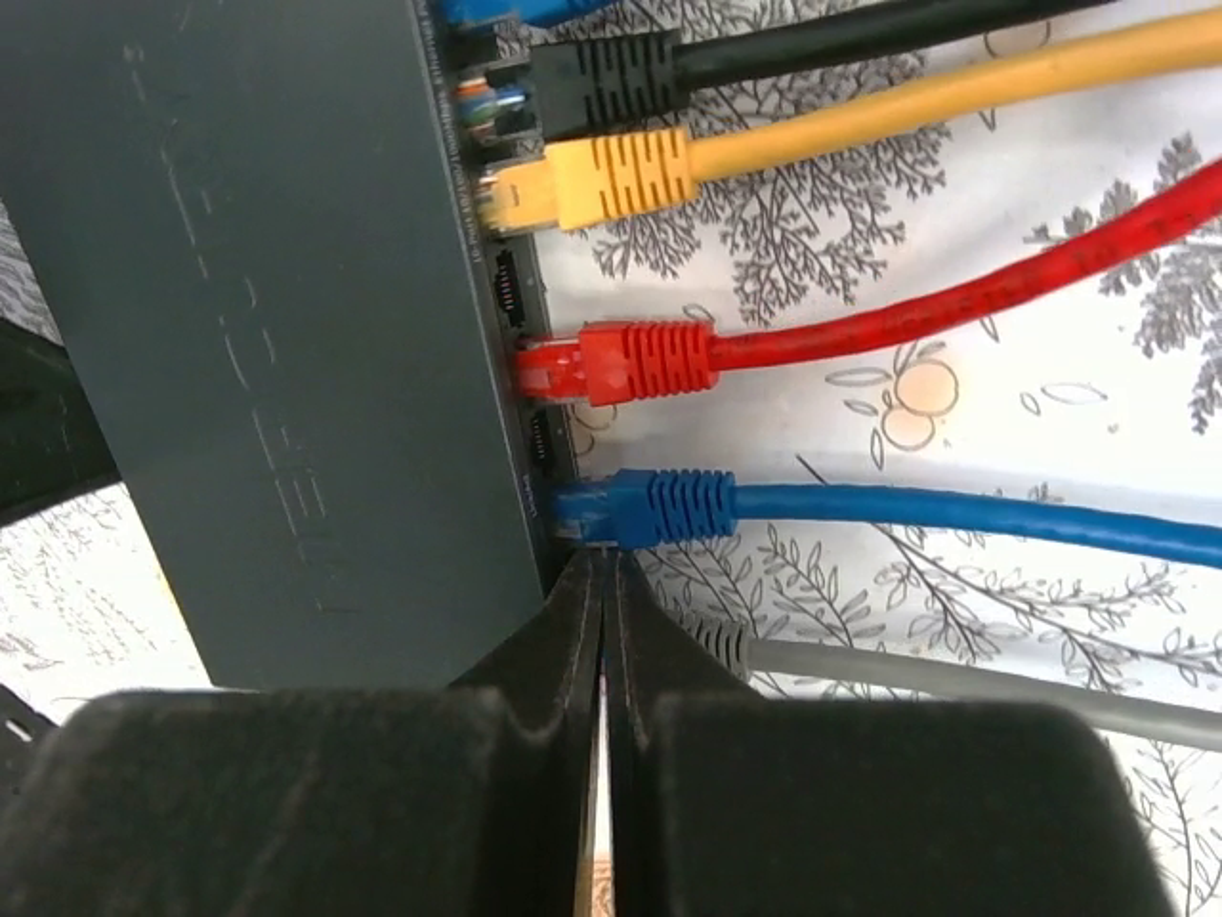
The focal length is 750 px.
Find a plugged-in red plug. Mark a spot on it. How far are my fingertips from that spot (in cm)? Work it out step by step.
Where the fingertips would meet: pixel (604, 564), depth: about 14.9 cm
Plugged-in red plug: pixel (617, 362), depth: about 12.7 cm
Forward = object depth - fingertip depth = 12.7 - 14.9 = -2.2 cm
Right of the fingertips: about 0.2 cm
Down from the fingertips: about -3.7 cm
Distance = sqrt(forward^2 + right^2 + down^2) = sqrt((-2.2)^2 + 0.2^2 + (-3.7)^2) = 4.3 cm
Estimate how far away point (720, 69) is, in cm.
10.7
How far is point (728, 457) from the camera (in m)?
0.143
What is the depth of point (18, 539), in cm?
23.3
